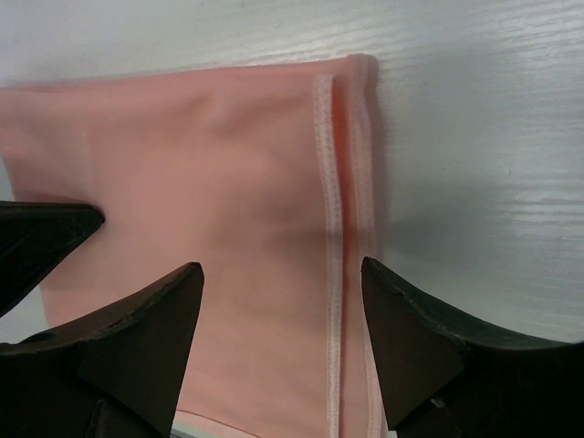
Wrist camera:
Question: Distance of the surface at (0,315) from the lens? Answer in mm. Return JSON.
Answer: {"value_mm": 201}

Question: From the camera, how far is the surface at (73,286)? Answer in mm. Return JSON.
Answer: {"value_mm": 275}

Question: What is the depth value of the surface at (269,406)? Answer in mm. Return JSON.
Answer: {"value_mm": 232}

